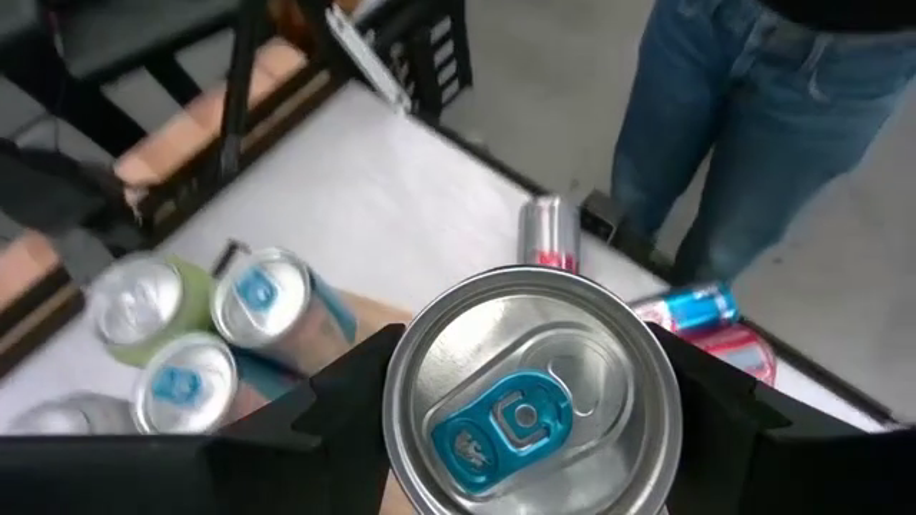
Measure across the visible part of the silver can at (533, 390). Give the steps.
Actual size ~ 5.0 cm
Opposite edges: (385, 390), (677, 390)
Size in the image = 677 - 385 = 292 px
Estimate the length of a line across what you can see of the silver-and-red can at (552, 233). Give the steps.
Actual size ~ 6.0 cm
Opposite edges: (519, 232), (578, 234)
Size in the image = sqrt((578 - 519)**2 + (234 - 232)**2) = 59 px
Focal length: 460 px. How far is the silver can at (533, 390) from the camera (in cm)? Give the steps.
Distance = focal length * actual size / size in the image = 460 * 5.0 / 292 = 7.9 cm
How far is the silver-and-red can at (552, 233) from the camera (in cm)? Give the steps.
Distance = focal length * actual size / size in the image = 460 * 6.0 / 59 = 46.8 cm
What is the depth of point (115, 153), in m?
0.821
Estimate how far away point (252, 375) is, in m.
0.231
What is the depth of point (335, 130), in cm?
64.6
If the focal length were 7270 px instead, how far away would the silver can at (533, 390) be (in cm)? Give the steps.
Distance = focal length * actual size / size in the image = 7270 * 5.0 / 292 = 124.5 cm
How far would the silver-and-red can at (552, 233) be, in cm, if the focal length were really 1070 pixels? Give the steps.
Distance = focal length * actual size / size in the image = 1070 * 6.0 / 59 = 108.8 cm
